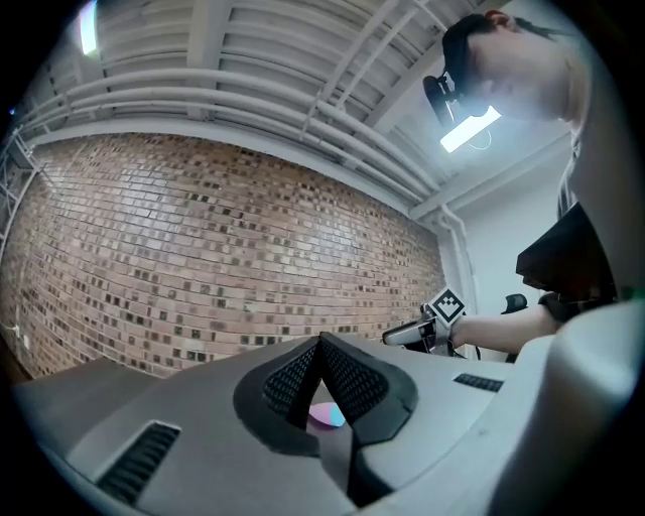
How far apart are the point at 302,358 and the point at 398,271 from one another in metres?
1.60

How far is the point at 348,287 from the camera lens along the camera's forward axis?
112.3 centimetres

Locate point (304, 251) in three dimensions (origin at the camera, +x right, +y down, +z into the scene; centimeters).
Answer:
(-11.6, -2.6, 104.9)

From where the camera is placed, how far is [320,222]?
1192 millimetres

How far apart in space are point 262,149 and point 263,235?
2.807ft

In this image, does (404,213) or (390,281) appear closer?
(390,281)

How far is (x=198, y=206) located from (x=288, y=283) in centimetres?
78.0

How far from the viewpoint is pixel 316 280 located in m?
1.02

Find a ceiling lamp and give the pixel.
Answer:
(470,129)

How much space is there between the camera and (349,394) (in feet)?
0.22

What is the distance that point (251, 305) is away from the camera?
2.590ft

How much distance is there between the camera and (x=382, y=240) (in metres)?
1.48

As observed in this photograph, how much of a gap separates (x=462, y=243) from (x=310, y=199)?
217.7 centimetres

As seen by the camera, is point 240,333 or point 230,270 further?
point 230,270

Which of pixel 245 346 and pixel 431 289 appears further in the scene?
pixel 431 289

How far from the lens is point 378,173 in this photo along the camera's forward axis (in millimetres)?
1466

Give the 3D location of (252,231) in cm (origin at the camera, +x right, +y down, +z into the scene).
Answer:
(-44.3, -15.3, 91.9)

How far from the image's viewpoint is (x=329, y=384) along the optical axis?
8.5 centimetres
